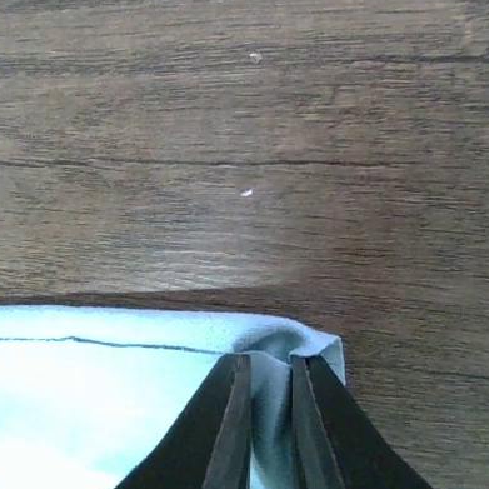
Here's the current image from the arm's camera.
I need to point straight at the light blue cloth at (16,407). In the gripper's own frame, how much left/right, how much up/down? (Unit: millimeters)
left 61mm, then down 21mm
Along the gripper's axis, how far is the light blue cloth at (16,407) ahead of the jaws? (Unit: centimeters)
1.2cm
